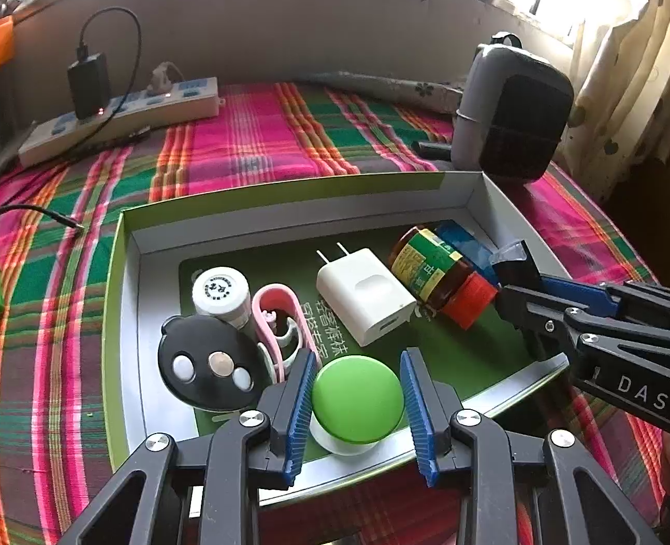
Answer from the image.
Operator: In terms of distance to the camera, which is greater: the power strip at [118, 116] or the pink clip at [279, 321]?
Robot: The power strip.
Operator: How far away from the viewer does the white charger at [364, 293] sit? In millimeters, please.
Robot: About 146mm.
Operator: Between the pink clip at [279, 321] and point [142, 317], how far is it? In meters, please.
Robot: About 0.075m.
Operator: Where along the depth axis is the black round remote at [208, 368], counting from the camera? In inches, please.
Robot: About 4.4in.
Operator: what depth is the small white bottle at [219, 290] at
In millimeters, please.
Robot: About 138mm.
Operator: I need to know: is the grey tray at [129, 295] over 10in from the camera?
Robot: No.
